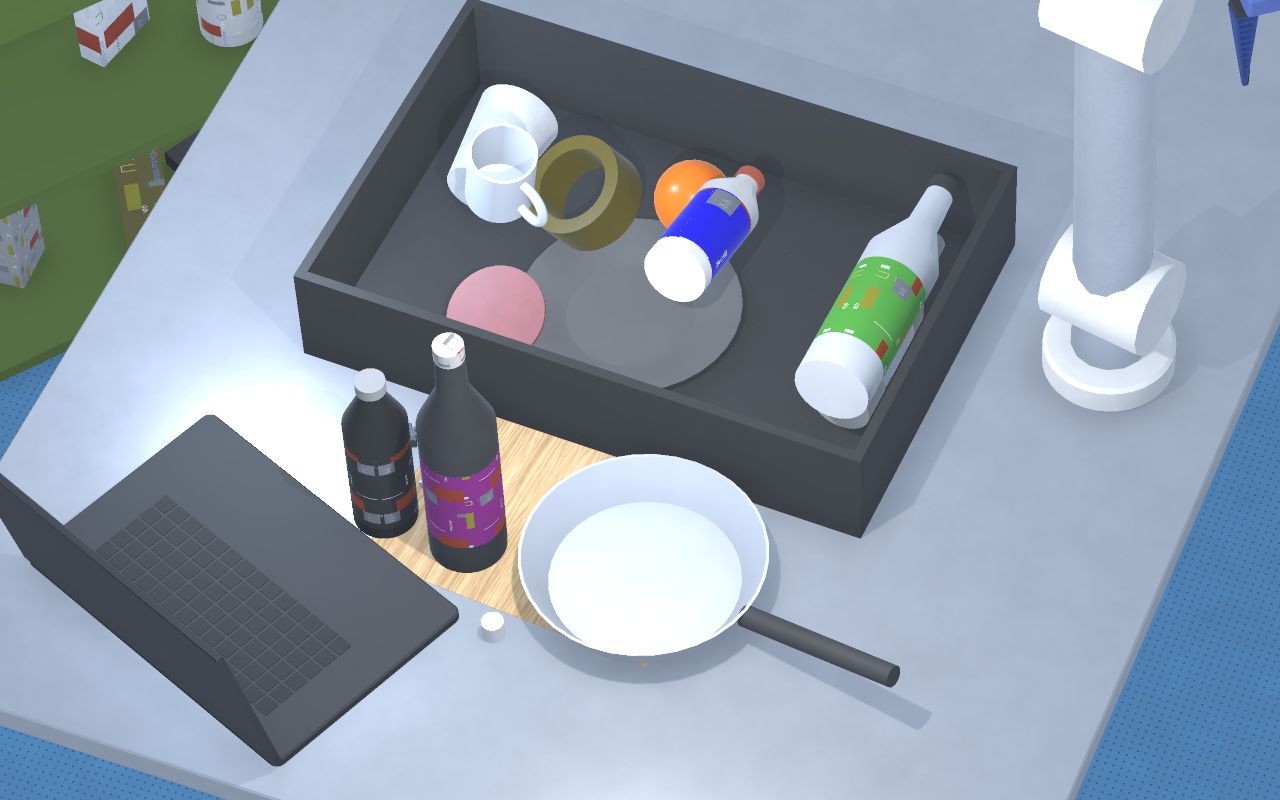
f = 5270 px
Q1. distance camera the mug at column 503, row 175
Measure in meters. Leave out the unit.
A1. 5.26

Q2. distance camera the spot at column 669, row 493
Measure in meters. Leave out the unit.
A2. 5.10

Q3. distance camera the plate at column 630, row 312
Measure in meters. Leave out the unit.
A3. 5.25

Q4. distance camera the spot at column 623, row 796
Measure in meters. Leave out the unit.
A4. 4.90

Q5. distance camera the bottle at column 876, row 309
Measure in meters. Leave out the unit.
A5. 5.06

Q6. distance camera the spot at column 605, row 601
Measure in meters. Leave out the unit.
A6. 5.03

